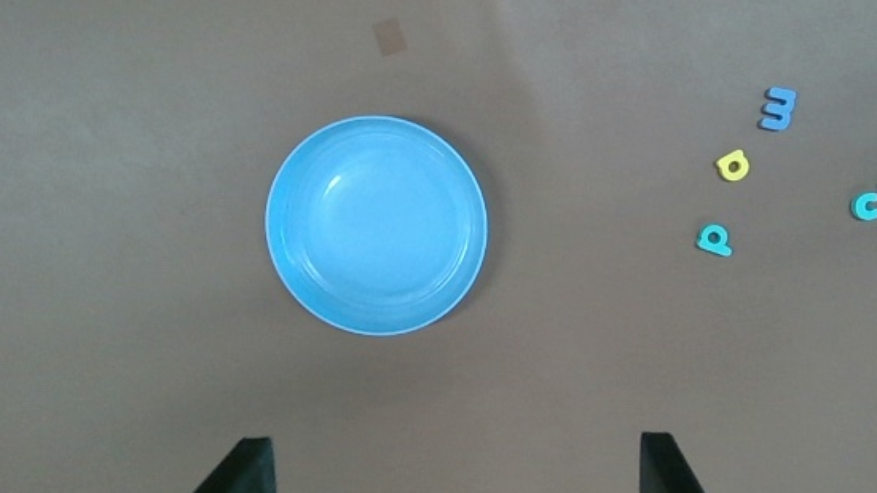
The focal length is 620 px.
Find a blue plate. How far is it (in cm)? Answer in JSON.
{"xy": [380, 225], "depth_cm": 56.9}
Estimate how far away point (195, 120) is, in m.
0.56
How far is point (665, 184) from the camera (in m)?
0.56
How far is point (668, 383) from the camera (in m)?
0.59
